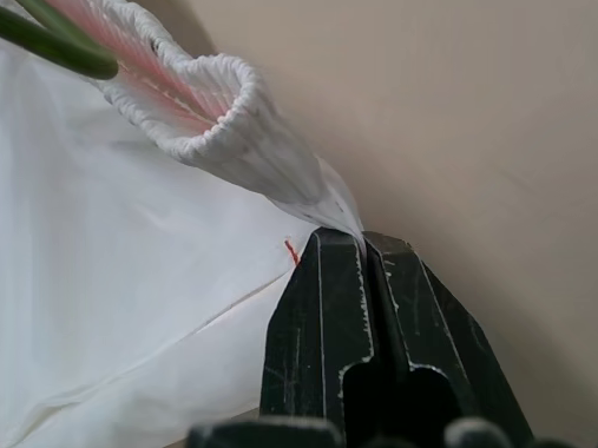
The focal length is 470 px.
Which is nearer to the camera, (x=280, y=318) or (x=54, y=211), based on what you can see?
(x=280, y=318)

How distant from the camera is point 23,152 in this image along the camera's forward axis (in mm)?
182

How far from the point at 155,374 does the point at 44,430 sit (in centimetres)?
5.1

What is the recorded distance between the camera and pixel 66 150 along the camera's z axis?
0.564ft

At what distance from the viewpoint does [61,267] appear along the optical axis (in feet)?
0.540

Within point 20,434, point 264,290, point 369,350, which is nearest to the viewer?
point 369,350

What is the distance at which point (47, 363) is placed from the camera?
156 mm

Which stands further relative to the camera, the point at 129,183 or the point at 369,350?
the point at 129,183

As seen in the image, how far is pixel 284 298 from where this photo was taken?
0.070 metres

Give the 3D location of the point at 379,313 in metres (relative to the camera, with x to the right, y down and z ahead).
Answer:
(0.012, 0.013, 0.069)

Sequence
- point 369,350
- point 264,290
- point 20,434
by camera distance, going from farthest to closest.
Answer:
point 20,434
point 264,290
point 369,350

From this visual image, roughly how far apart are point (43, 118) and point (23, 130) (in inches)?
0.44

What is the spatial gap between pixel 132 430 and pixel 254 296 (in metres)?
0.057

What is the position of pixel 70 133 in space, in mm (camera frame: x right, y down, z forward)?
(-84, -33, 172)

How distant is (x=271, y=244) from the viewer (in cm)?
11.2

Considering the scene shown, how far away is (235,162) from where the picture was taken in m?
0.072

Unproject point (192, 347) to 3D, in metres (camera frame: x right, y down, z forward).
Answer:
(-0.027, 0.032, 0.122)

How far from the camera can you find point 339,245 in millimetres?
76

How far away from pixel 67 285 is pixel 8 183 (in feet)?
0.178

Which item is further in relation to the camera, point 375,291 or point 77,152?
point 77,152

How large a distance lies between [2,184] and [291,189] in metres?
0.155

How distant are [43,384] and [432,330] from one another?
5.58 inches

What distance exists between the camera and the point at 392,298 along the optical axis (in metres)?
0.067
